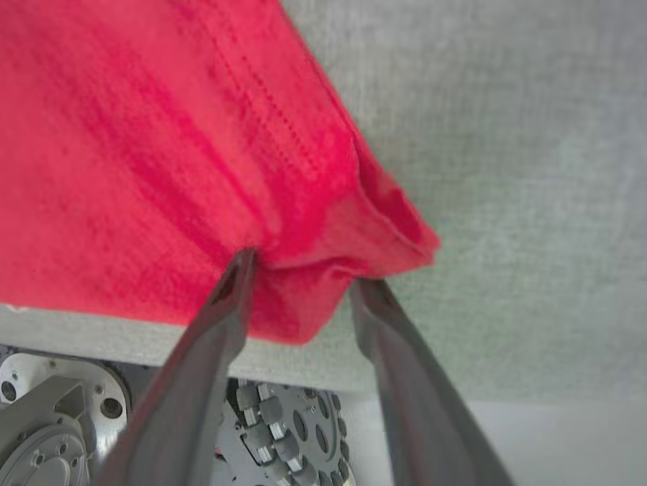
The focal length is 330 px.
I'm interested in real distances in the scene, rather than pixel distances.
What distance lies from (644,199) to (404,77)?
0.246 feet

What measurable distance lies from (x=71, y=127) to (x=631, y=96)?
0.512ft

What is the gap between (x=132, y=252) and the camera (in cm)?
10.9

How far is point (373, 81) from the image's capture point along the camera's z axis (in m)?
0.084

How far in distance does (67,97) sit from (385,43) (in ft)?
0.302

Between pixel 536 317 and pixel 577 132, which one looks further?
pixel 536 317

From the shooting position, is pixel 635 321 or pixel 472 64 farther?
pixel 635 321

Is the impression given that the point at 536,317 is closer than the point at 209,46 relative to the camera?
No

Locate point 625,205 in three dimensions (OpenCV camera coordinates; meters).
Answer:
(0.084, -0.010, 0.095)

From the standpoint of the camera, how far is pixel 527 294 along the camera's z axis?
0.350 feet

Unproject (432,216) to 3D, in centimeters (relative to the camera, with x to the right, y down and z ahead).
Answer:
(3.1, -0.8, 9.8)

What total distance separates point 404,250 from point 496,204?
0.029 m

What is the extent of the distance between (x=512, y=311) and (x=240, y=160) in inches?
3.82

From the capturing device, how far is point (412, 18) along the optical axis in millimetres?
80

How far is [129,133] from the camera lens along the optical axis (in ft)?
0.307

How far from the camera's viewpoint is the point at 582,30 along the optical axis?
0.081 metres

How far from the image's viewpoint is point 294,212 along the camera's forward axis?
98 millimetres

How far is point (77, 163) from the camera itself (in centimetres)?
9.9

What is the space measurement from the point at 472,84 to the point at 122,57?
93mm

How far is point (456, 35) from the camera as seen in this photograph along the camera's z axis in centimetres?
8.1

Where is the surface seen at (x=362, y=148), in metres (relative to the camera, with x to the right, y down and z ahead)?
(0.010, -0.025, 0.089)
